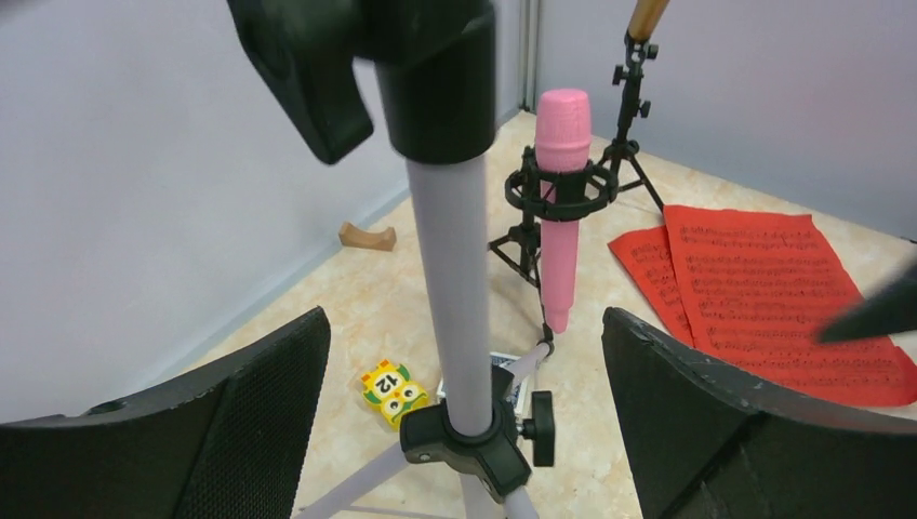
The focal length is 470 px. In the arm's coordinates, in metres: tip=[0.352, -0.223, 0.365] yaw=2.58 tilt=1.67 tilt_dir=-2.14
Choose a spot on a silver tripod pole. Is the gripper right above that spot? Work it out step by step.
Silver tripod pole: pixel (452, 270)
Spot straight below the gripper: (466, 320)
Gap right in the picture ≈ -0.001 m
Gap up in the picture ≈ -0.004 m
Picture right, in the arm's axes = (cos(yaw), sin(yaw)) = (cos(2.58), sin(2.58)) = (-0.846, 0.533)
Picture up, in the arm's axes = (-sin(yaw), cos(yaw)) = (-0.533, -0.846)
Move = gap right × picture right + gap up × picture up = -0.001 × (-0.846, 0.533) + (-0.004) × (-0.533, -0.846) = (0.003, 0.003) m
Goal = tip + move = (0.352, -0.223) + (0.003, 0.003) = (0.355, -0.220) m
Distance to move = √(0.003² + 0.003²) = 0.004 m
Lined up (within 0.02 m)? 0.004 < 0.02, so yes
